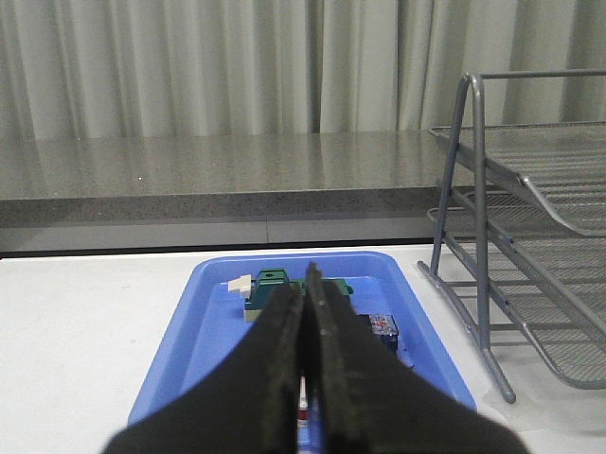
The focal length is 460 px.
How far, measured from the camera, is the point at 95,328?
20.83 inches

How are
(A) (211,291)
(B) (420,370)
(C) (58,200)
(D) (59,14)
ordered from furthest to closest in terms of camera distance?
(D) (59,14) > (C) (58,200) > (A) (211,291) > (B) (420,370)

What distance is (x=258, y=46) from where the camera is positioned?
1.229 meters

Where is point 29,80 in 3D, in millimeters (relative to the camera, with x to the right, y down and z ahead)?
(-703, -322, 1202)

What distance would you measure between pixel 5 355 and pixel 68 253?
0.879ft

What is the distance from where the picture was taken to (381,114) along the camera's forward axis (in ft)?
4.191

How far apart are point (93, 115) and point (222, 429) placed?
1.339 m

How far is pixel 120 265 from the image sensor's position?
27.30 inches

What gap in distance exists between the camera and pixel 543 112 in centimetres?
130.3

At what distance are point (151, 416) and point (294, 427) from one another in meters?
0.031

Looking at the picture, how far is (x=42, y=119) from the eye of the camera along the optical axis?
1242mm

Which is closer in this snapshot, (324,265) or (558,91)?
(324,265)

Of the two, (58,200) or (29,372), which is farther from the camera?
(58,200)

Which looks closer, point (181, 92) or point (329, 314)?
point (329, 314)

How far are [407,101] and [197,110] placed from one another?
576mm

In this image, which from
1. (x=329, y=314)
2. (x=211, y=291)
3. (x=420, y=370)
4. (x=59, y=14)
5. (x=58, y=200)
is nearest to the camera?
(x=329, y=314)

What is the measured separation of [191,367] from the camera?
0.450 metres

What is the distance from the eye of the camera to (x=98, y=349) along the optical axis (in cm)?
49.1

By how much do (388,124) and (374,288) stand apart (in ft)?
2.559

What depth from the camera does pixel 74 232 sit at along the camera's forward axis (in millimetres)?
724

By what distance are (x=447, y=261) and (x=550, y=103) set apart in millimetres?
874

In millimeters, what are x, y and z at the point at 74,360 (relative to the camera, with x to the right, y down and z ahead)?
(-232, 157, 474)

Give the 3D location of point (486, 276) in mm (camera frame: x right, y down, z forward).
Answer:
(171, 66, 438)
